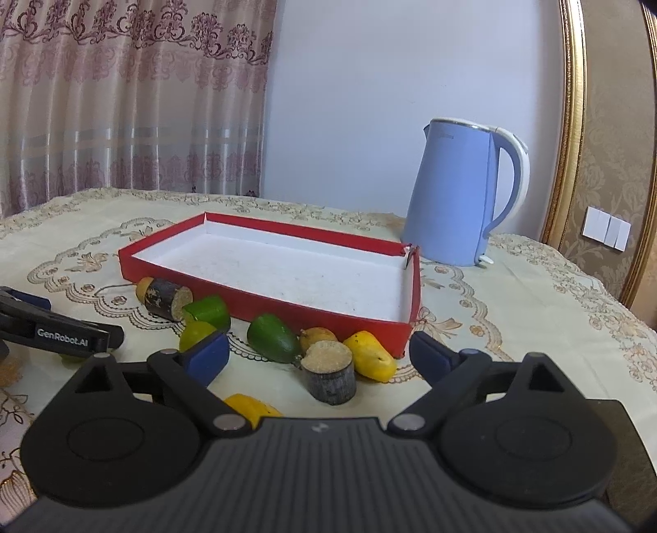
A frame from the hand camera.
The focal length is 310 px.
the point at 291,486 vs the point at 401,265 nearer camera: point at 291,486
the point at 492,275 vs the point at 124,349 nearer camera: point at 124,349
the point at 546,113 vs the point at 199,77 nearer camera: point at 546,113
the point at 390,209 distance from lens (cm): 119.8
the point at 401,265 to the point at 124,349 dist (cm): 33.6
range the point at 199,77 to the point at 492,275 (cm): 121.4
